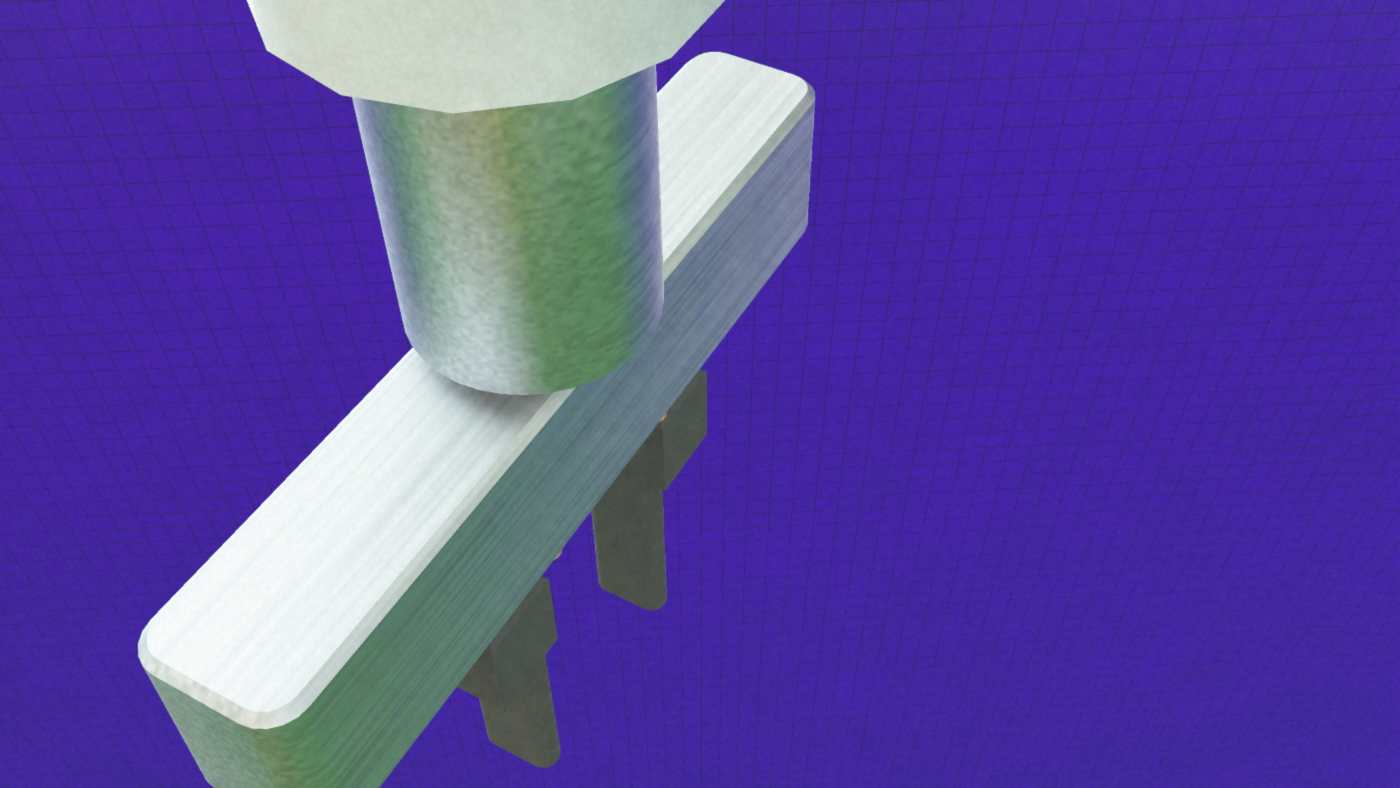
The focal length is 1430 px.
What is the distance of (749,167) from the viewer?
0.246m

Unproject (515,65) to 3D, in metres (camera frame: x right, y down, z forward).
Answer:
(-0.020, -0.035, 0.154)

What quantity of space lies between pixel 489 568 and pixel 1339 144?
41.9cm

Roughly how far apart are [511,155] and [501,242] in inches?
0.56

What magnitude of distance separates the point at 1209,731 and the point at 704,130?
0.723 metres

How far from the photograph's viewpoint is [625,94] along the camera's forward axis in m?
0.178

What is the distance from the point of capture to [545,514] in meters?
0.220

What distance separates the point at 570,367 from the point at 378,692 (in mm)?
52

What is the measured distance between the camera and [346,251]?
528mm

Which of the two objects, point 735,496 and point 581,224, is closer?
point 581,224

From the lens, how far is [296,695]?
6.94 inches

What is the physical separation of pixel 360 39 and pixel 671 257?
0.279ft

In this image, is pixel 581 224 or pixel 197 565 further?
pixel 197 565

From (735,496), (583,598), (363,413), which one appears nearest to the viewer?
(363,413)

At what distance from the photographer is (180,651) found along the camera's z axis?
181mm

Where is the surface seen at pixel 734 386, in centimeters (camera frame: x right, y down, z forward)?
(1.4, -0.3, 59.7)

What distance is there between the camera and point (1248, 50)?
1.582 ft

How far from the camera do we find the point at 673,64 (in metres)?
0.473

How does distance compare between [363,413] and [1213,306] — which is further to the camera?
[1213,306]

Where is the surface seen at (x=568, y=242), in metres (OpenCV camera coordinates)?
(-0.017, -0.020, 0.187)

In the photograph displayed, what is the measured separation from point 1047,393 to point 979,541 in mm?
109

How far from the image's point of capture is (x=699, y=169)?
0.803ft

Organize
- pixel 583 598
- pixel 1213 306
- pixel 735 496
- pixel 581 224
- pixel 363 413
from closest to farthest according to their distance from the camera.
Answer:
pixel 581 224, pixel 363 413, pixel 1213 306, pixel 735 496, pixel 583 598
